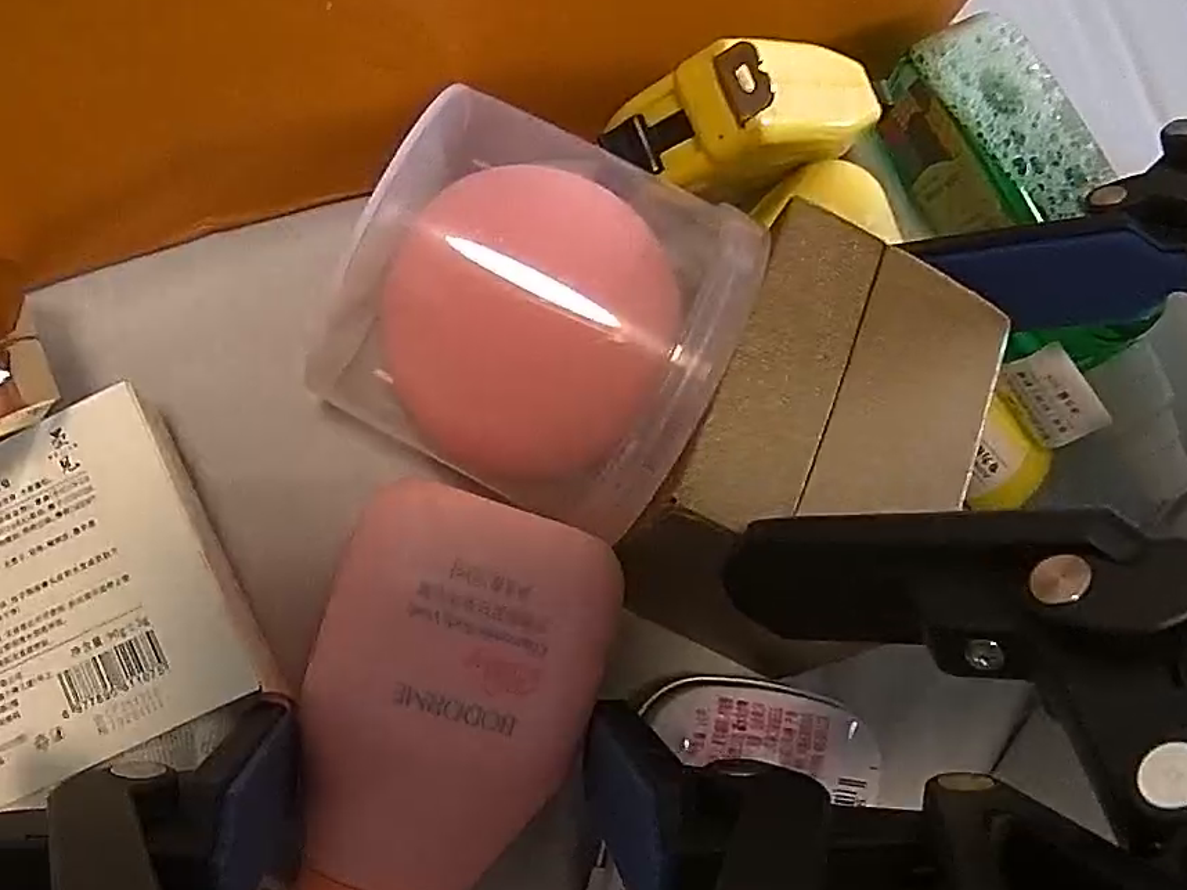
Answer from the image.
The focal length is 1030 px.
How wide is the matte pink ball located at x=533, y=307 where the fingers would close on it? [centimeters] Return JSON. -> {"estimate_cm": 4.3}
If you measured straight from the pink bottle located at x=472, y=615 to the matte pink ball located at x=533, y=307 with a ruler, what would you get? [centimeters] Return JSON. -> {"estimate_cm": 4.5}
